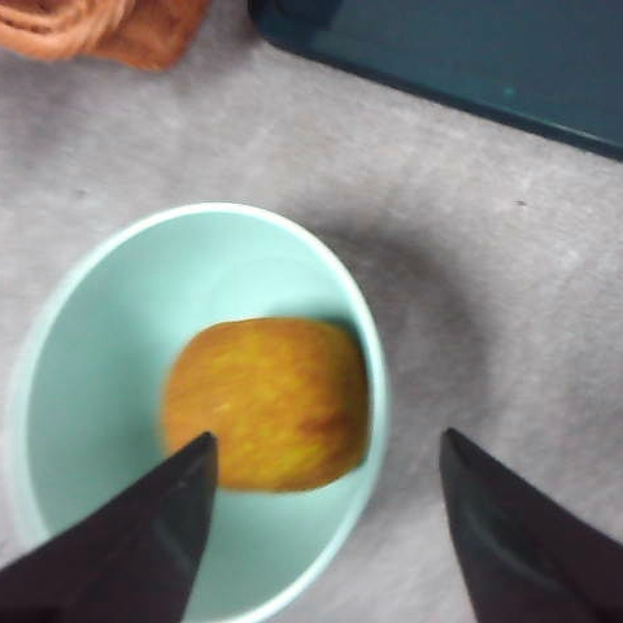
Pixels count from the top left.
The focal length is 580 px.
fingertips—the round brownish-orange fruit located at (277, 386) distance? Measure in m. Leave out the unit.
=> 0.048
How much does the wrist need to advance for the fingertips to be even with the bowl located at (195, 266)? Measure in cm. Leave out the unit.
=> 9.5
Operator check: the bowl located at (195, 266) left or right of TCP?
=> left
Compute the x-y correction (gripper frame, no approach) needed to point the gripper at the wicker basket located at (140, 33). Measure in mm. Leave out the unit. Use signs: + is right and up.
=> [-75, 90]
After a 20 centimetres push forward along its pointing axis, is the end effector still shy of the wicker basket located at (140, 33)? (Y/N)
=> N
